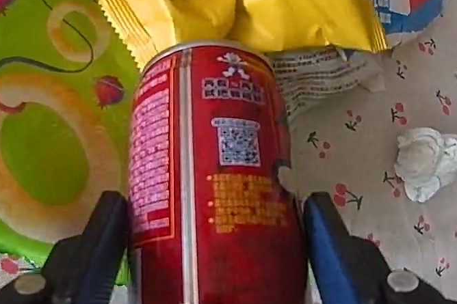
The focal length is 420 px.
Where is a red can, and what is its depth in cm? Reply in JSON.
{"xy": [215, 187], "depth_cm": 9.9}
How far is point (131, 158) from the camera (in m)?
0.12
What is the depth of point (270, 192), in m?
0.10
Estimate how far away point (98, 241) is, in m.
0.09
